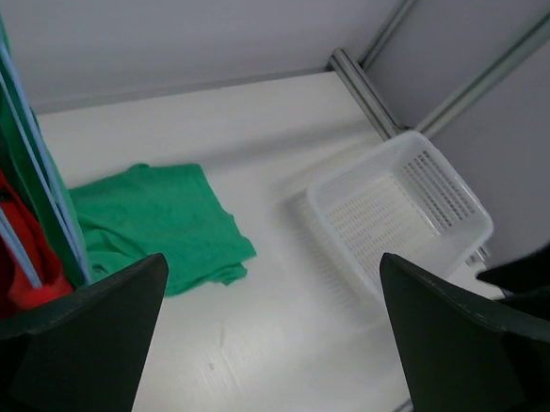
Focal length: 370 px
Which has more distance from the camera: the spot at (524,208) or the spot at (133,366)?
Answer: the spot at (524,208)
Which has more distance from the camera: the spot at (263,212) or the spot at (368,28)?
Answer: the spot at (368,28)
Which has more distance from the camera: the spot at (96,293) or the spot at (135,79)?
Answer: the spot at (135,79)
